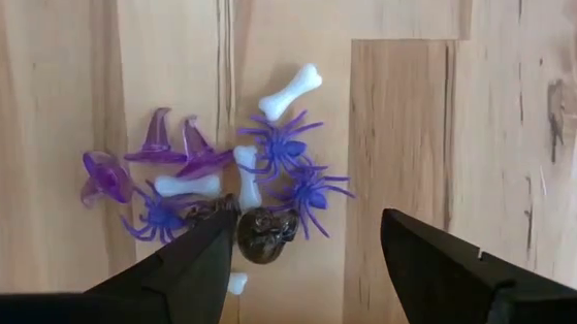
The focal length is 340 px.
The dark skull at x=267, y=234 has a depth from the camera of 0.125 m.
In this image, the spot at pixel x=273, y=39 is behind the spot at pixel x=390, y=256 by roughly 0.026 m.
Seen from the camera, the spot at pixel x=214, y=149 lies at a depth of 0.131 m.
